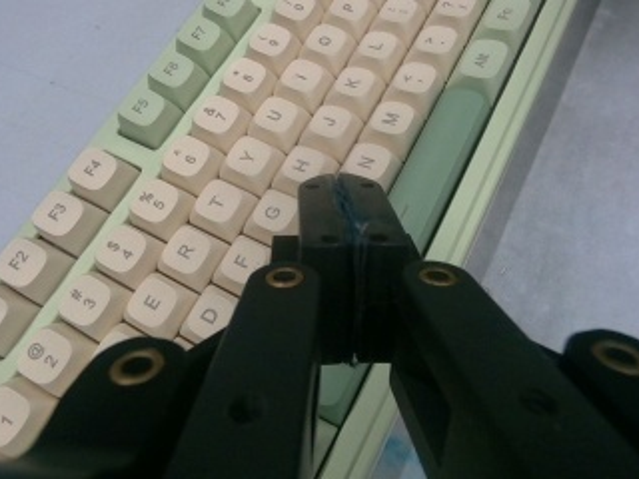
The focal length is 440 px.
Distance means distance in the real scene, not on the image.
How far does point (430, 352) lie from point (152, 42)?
0.744ft

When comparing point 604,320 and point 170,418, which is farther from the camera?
point 604,320

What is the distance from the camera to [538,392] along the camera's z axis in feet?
0.180

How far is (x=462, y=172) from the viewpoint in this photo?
147 millimetres

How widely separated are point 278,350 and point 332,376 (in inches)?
2.36

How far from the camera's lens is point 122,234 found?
13.8 centimetres

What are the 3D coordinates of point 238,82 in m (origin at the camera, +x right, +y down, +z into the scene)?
(-0.030, -0.057, 0.157)

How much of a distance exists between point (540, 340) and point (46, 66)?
271 mm

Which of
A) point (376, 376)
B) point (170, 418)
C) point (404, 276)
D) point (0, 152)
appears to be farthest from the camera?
point (0, 152)

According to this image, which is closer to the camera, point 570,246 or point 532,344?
point 532,344

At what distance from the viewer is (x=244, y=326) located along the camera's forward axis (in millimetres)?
67

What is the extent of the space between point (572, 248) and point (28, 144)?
0.802 ft

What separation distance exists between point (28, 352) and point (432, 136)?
14.1 centimetres

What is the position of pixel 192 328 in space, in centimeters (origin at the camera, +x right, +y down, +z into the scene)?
(-3.7, 2.6, 12.6)

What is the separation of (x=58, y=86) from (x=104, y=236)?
0.427 feet

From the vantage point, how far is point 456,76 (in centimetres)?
15.4

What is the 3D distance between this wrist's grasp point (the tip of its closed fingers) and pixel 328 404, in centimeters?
4.8

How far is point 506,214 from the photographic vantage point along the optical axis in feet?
0.517

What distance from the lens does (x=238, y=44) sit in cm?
17.3

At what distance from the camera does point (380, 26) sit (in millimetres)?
165

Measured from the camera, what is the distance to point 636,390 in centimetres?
5.7

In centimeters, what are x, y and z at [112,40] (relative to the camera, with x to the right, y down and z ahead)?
(-11.3, -10.9, 23.4)

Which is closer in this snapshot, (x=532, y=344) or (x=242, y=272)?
(x=532, y=344)

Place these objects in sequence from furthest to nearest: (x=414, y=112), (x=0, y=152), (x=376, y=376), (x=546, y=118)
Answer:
(x=0, y=152)
(x=546, y=118)
(x=414, y=112)
(x=376, y=376)

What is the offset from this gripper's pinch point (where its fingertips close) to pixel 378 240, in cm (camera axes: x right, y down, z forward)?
(0.9, 0.5, -1.9)

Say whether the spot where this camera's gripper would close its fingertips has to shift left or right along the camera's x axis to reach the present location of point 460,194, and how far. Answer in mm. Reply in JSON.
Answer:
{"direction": "right", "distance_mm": 42}

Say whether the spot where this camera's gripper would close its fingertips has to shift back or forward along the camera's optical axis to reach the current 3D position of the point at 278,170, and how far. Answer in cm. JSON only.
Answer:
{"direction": "forward", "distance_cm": 4.1}
